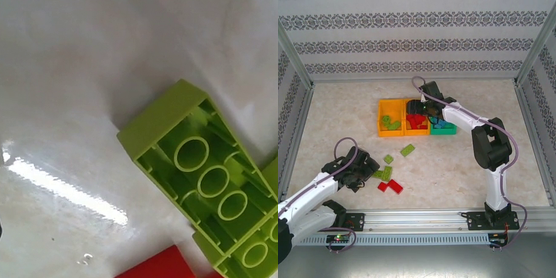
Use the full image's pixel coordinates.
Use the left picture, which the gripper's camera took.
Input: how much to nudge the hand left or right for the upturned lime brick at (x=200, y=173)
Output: 1.7 centimeters to the right
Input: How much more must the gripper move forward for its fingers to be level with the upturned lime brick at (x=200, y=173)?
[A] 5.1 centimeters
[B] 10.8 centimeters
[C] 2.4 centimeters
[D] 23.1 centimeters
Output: C
